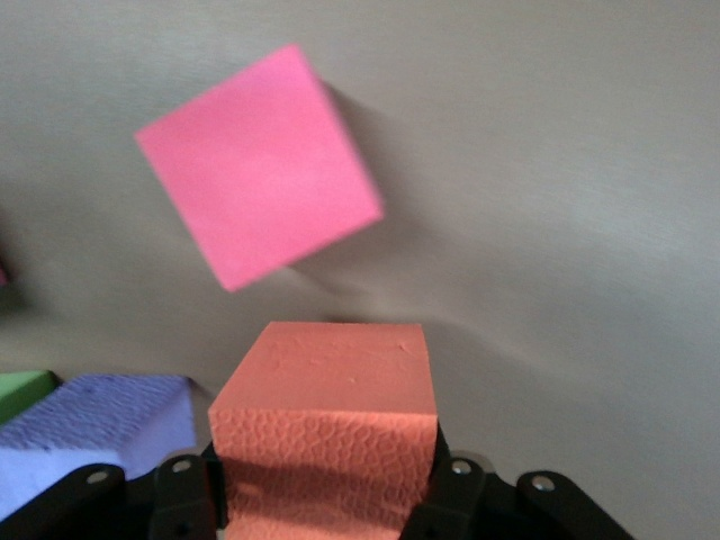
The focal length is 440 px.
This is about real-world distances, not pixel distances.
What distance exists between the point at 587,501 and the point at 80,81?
0.246 m

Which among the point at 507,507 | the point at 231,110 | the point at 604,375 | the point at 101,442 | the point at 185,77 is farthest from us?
the point at 604,375

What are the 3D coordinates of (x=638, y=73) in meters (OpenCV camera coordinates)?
(0.116, -0.085, 0.183)

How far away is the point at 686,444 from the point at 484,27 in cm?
22.6

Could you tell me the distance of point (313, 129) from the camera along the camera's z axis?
136 mm

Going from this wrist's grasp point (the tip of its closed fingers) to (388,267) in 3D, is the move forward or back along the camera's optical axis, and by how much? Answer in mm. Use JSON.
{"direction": "forward", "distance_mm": 43}

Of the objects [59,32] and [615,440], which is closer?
[59,32]

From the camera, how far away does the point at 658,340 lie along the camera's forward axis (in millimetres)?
209

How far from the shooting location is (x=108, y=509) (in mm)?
101

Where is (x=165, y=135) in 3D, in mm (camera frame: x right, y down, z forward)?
(-63, -45, 139)

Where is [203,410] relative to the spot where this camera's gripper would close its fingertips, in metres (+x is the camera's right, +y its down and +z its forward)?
(-0.075, 0.010, 0.066)

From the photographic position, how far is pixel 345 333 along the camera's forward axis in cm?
16.3

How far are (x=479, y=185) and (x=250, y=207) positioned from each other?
10.6 centimetres

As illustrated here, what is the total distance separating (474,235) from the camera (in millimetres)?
202

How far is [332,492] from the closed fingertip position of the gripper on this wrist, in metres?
0.044

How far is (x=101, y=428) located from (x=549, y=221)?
21.4 cm

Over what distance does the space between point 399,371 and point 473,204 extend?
9.8 cm

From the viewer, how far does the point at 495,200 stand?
19.8cm

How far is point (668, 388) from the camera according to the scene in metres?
0.214

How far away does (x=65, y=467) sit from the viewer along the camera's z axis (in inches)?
6.63

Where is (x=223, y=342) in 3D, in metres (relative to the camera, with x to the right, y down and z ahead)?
(-0.071, 0.034, 0.221)

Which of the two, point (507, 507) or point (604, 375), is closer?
point (507, 507)

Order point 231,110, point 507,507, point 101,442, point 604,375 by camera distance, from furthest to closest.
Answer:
point 604,375 → point 101,442 → point 231,110 → point 507,507

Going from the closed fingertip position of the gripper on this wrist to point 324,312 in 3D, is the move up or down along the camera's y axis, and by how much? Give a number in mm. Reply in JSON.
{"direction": "up", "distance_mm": 44}

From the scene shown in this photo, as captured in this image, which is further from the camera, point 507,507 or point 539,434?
point 539,434

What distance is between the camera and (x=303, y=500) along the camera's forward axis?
121 mm

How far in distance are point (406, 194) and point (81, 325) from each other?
178 mm
